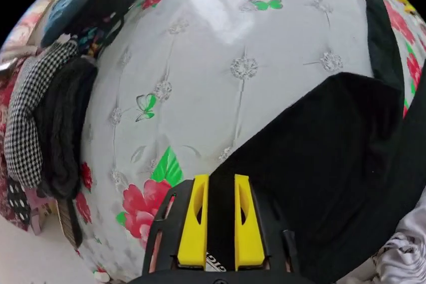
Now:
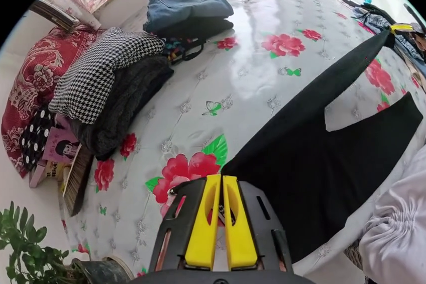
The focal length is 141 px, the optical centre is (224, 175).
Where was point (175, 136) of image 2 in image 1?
[118, 161]
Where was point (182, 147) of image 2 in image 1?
[129, 174]
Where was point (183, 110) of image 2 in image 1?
[115, 121]
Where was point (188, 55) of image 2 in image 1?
[108, 37]
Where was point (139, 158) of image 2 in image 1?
[100, 191]
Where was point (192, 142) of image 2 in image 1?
[136, 167]
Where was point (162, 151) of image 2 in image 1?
[113, 181]
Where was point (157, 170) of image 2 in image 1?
[118, 204]
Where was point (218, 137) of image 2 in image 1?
[165, 153]
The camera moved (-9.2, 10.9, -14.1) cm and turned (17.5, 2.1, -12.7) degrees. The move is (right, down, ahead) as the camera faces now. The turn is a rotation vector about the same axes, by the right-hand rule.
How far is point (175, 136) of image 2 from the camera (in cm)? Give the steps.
In image 1: (118, 161)
Lens distortion: too large to triangulate
Depth ≈ 39.3 cm
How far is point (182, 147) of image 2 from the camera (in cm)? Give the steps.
In image 1: (129, 174)
Lens distortion: too large to triangulate
Depth ≈ 38.3 cm
